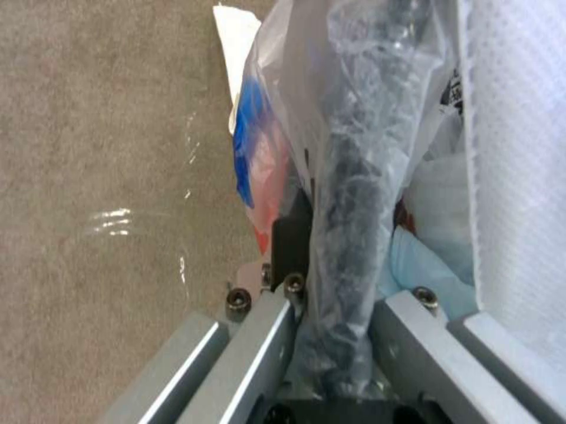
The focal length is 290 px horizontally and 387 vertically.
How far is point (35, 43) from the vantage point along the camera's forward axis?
0.480 metres

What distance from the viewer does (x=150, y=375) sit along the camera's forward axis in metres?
0.072

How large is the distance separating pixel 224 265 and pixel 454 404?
1.402ft

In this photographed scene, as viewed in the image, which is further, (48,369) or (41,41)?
(41,41)

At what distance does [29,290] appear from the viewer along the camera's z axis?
0.415 meters

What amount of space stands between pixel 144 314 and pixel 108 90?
0.291 m

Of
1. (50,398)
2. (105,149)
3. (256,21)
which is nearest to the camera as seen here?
(50,398)

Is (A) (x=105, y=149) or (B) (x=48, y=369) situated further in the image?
(A) (x=105, y=149)

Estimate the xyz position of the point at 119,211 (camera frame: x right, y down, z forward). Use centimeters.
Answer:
(-25.8, -0.2, 45.7)

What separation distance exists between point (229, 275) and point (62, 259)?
249 millimetres

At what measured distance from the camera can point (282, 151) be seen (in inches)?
5.33

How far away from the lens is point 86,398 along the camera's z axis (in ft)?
1.327

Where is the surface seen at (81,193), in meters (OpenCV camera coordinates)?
(-0.317, -0.023, 0.450)

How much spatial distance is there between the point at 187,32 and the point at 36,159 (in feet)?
0.971

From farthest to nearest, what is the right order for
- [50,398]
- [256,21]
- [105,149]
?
1. [256,21]
2. [105,149]
3. [50,398]

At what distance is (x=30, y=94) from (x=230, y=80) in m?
0.323

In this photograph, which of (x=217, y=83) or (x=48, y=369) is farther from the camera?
(x=217, y=83)

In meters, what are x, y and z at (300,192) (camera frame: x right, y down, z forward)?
(0.008, -0.007, 0.128)

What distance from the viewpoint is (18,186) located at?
43.6cm

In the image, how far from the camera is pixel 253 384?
0.238 ft

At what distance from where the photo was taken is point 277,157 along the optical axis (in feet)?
0.455

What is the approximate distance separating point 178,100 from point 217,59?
0.314 ft

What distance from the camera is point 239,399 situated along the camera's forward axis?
0.067m
